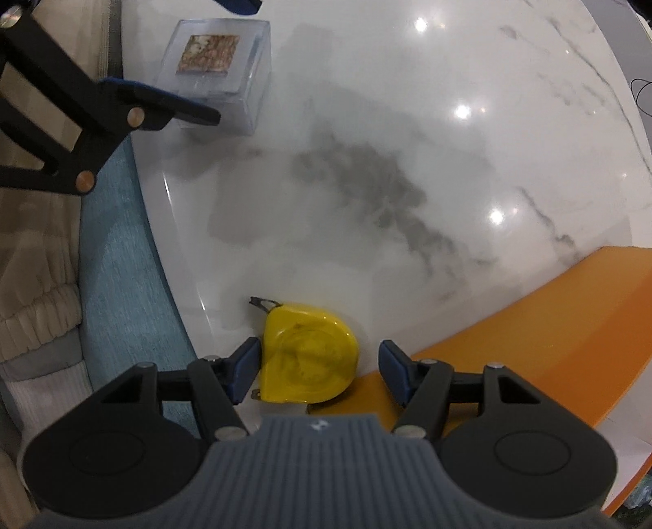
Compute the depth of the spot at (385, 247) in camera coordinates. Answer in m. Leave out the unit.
0.172

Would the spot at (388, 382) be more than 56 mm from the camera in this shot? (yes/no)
yes

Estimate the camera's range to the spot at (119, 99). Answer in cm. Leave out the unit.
7.5

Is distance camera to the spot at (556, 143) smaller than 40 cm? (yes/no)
yes

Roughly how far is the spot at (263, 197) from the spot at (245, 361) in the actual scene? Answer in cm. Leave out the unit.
9.0

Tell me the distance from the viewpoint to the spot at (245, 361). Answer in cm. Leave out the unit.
11.3

